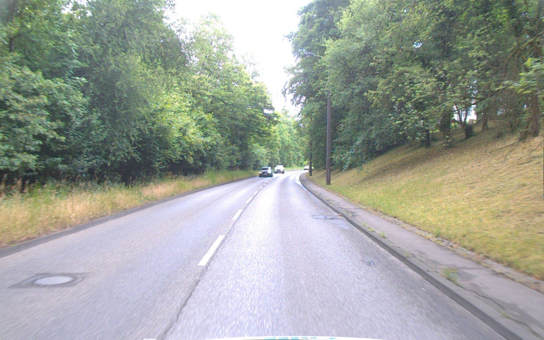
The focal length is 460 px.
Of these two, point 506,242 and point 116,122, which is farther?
point 116,122

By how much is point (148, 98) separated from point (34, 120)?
15.6 feet

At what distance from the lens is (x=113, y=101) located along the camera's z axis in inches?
670

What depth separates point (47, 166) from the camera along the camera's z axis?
536 inches

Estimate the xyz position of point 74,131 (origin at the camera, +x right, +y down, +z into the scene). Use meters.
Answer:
(-6.30, -1.05, 14.31)

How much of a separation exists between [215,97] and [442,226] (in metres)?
37.8

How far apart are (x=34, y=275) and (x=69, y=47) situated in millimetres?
9557

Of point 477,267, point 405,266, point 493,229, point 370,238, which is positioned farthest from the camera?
point 370,238

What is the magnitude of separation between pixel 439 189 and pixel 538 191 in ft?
14.3

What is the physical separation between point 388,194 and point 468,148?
6.36 metres

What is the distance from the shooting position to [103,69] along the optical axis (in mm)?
15132

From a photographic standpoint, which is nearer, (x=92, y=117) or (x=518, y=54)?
(x=92, y=117)

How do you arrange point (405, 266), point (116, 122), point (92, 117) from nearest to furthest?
point (405, 266), point (92, 117), point (116, 122)

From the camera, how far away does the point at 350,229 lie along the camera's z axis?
11396 mm

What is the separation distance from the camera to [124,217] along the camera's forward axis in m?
13.3

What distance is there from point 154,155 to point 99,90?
646cm

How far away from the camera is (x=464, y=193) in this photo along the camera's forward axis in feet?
42.0

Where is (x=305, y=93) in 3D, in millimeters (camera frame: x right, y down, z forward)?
(3151, -7577, 48964)

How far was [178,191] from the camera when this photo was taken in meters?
22.3

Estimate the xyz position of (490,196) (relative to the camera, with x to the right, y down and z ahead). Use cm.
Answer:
(538, 70, 1149)

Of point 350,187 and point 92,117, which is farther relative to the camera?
point 350,187

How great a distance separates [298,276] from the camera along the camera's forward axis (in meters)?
6.57

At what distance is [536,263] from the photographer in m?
6.23
